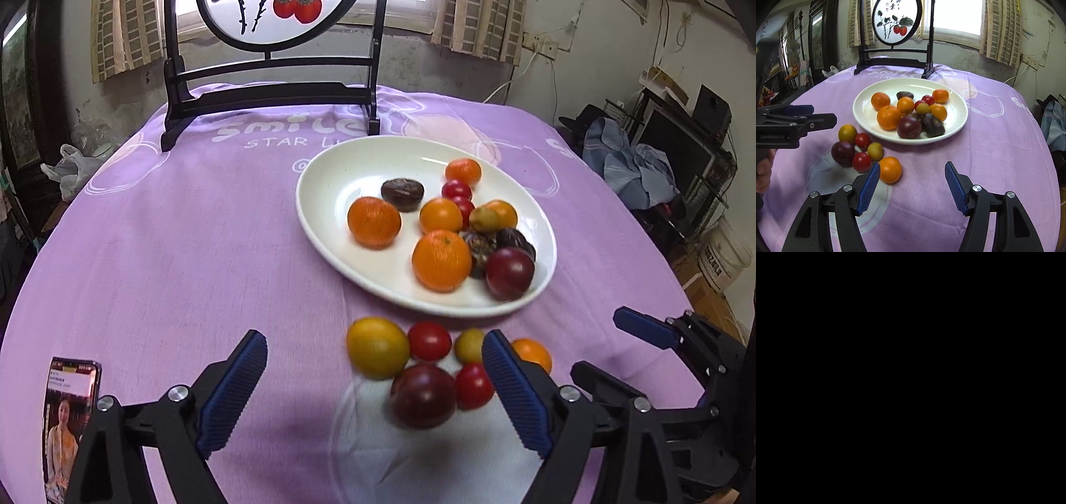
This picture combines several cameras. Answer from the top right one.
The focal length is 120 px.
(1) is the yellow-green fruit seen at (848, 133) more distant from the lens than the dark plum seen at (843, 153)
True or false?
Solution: True
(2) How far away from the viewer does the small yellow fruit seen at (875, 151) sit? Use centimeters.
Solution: Maybe 17.9 cm.
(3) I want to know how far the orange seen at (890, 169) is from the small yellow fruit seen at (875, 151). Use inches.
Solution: Estimated: 1.8 in.
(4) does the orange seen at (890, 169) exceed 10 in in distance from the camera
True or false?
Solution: False
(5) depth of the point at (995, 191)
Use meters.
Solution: Estimated at 0.137 m.
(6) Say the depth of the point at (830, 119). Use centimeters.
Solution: 12.4 cm, roughly.
